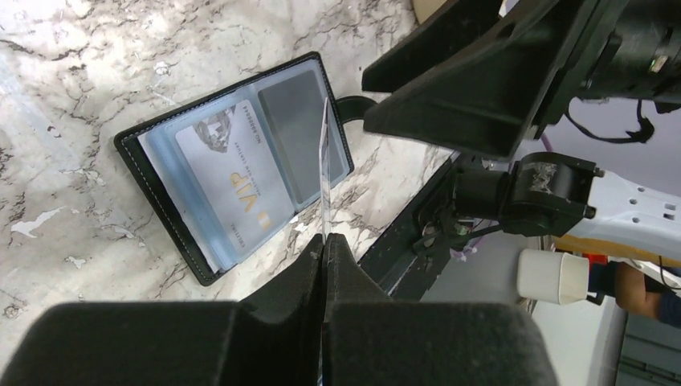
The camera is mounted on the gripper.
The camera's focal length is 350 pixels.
What depth does the camera see pixel (148,92) at? Report lengths in millimeters.
186

Pick the farther one: pixel (19,269) or pixel (151,44).
pixel (151,44)

Checking: how far is pixel (148,92) from the pale VIP-printed card at (233,189)? Report lengths in millimeters.
70

Which is more close to camera, pixel (446,55) or pixel (62,251)?
pixel (62,251)

Depth to the pale VIP-printed card at (233,189), please. Report lengths in millimeters.
214

